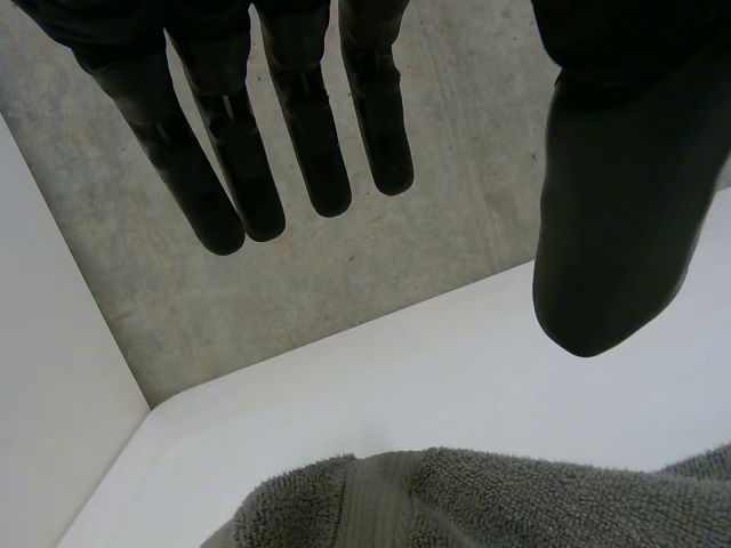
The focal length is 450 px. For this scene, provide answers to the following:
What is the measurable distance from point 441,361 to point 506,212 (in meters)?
0.308

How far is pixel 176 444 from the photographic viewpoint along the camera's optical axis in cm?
49.7

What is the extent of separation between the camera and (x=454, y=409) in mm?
382

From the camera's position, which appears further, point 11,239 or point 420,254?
point 420,254

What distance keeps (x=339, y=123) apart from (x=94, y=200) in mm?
349

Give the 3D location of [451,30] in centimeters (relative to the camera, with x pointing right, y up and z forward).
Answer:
(11.8, 34.3, 61.7)

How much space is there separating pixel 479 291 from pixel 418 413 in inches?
11.52

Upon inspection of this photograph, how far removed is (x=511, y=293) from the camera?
59.2 cm

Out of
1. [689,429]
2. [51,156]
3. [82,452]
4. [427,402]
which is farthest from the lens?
[51,156]

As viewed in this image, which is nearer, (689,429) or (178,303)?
(689,429)

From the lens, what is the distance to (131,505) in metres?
0.411

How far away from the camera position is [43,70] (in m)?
0.565

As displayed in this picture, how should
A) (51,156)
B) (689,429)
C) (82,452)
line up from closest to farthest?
(689,429)
(82,452)
(51,156)

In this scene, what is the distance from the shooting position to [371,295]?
678 mm

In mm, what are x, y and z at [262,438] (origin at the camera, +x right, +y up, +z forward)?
(-103, -159, 441)

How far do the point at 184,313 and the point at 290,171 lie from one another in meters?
0.256

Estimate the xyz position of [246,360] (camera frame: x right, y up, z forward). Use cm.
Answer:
(-18.0, -12.4, 67.1)

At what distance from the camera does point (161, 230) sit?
0.621m

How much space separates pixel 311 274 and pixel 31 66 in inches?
17.43

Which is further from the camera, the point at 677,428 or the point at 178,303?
the point at 178,303

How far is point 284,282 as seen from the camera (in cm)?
65.7

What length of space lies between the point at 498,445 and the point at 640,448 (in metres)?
0.088

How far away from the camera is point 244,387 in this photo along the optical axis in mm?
592
